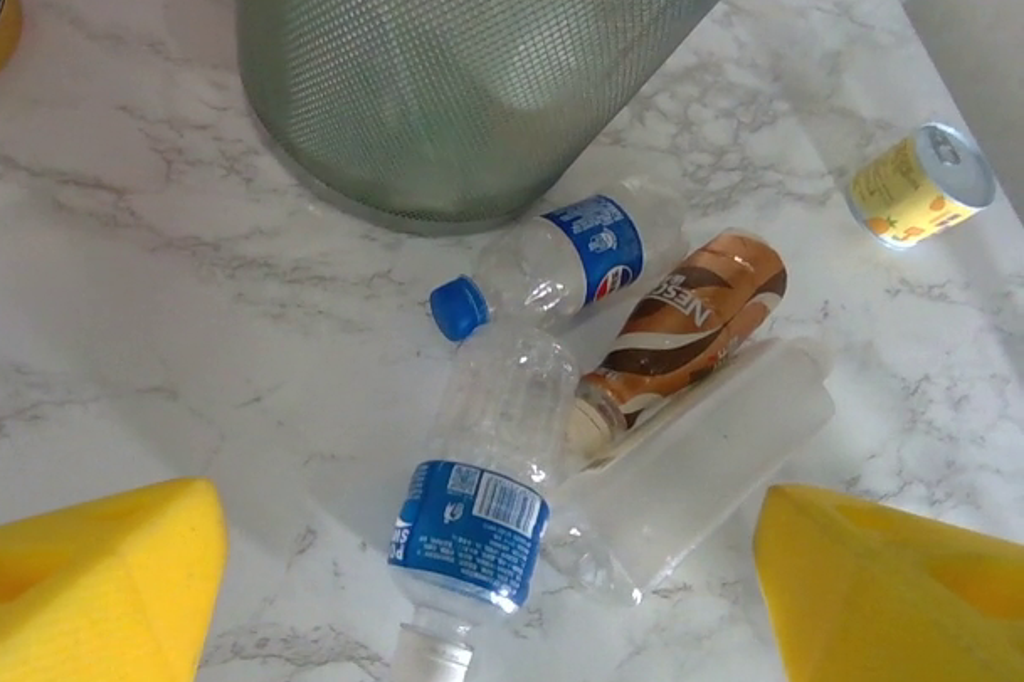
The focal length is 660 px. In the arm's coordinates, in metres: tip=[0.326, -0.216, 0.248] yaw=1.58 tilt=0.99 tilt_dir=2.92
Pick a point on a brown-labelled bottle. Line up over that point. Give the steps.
Brown-labelled bottle: at (688, 323)
Where the gripper would land: (318, 581)
Offset right in the image ≈ 0.171 m
Offset up in the image ≈ 0.129 m
Image right, in the arm's axes = (cos(yaw), sin(yaw)) = (cos(1.58), sin(1.58)) = (-0.009, 1.000)
Image up, in the arm's axes = (-sin(yaw), cos(yaw)) = (-1.000, -0.009)
Move = offset right · image right + offset up · image up = 0.171 · (-0.009, 1.000) + 0.129 · (-1.000, -0.009) = (-0.131, 0.170) m
New position = tip + move = (0.326, -0.216) + (-0.131, 0.170) = (0.195, -0.046) m
Length of the move = √((-0.131)² + 0.170²) = 0.215 m
Lined up before the move (within 0.02 m)? 0.215 ≥ 0.02, so no
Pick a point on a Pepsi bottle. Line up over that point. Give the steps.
Pepsi bottle: at (574, 256)
Where the gripper would land: (318, 581)
Offset right in the image ≈ 0.105 m
Offset up in the image ≈ 0.157 m
Image right, in the arm's axes = (cos(yaw), sin(yaw)) = (cos(1.58), sin(1.58)) = (-0.009, 1.000)
Image up, in the arm's axes = (-sin(yaw), cos(yaw)) = (-1.000, -0.009)
Move = offset right · image right + offset up · image up = 0.105 · (-0.009, 1.000) + 0.157 · (-1.000, -0.009) = (-0.158, 0.104) m
New position = tip + move = (0.326, -0.216) + (-0.158, 0.104) = (0.168, -0.112) m
Length of the move = √((-0.158)² + 0.104²) = 0.189 m
Lined up before the move (within 0.02 m)? 0.189 ≥ 0.02, so no
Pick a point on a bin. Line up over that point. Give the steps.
Bin: at (453, 62)
Where the gripper would land: (318, 581)
Offset right in the image ≈ 0.014 m
Offset up in the image ≈ 0.178 m
Image right, in the arm's axes = (cos(yaw), sin(yaw)) = (cos(1.58), sin(1.58)) = (-0.009, 1.000)
Image up, in the arm's axes = (-sin(yaw), cos(yaw)) = (-1.000, -0.009)
Move = offset right · image right + offset up · image up = 0.014 · (-0.009, 1.000) + 0.178 · (-1.000, -0.009) = (-0.178, 0.012) m
New position = tip + move = (0.326, -0.216) + (-0.178, 0.012) = (0.148, -0.204) m
Length of the move = √((-0.178)² + 0.012²) = 0.178 m
Lined up before the move (within 0.02 m)? 0.178 ≥ 0.02, so no
